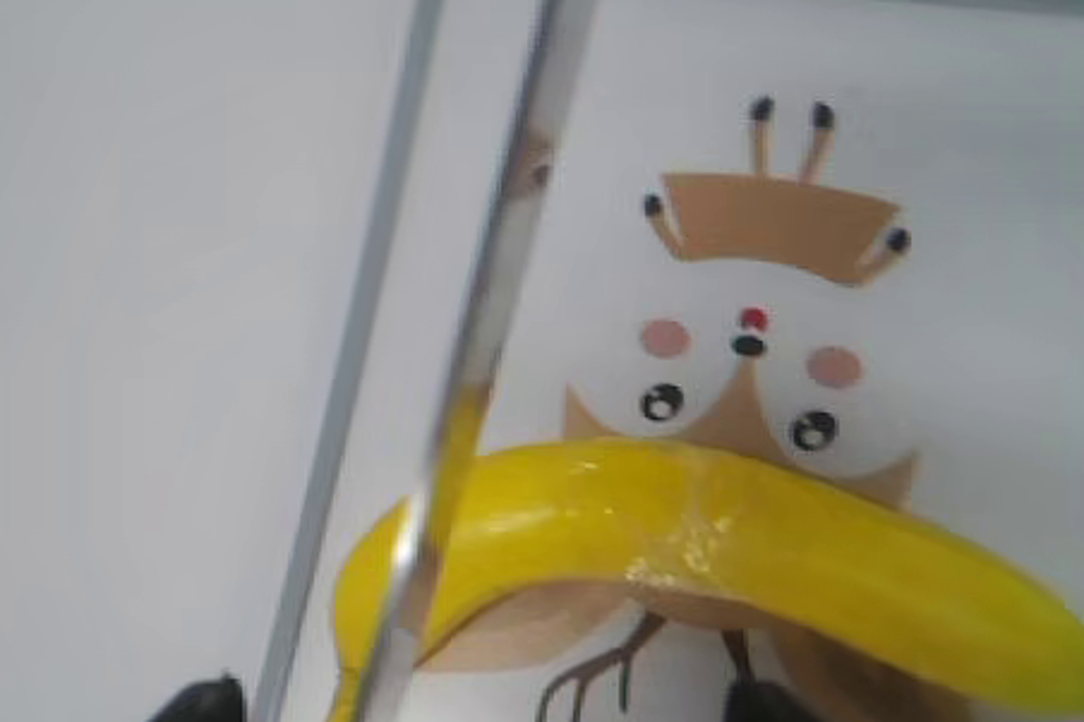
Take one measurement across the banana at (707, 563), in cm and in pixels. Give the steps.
Actual span ≈ 13.4 cm
Edges: (452, 540), (1053, 595)
Span in the image = √((1053 - 452)² + (595 - 540)²) = 604 px
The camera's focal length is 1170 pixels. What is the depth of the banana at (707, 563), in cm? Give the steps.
Distance = focal length × actual span / span in the image = 1170 × 13.4 / 604 = 26.0 cm
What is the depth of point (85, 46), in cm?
36.8
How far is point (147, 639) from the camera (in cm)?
33.1
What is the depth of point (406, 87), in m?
0.340
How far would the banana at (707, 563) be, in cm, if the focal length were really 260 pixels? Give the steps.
Distance = focal length × actual span / span in the image = 260 × 13.4 / 604 = 5.8 cm
